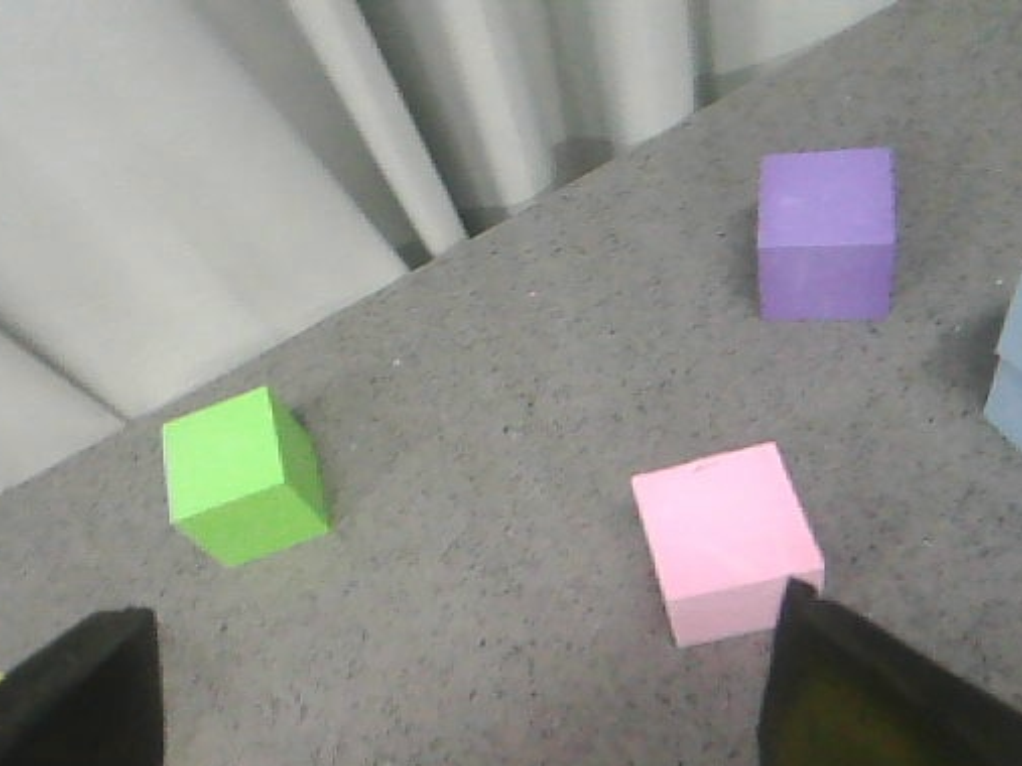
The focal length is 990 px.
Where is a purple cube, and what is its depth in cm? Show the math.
Location: (827, 220)
Opposite edges: (827, 152), (827, 317)
Span in the image = 317 − 152 = 165 px
True span ≈ 7.9 cm
Distance = focal length × true span / span in the image = 990 × 7.9 / 165 = 47.4 cm
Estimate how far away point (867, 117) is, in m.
0.563
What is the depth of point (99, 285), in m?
0.526
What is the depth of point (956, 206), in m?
0.518
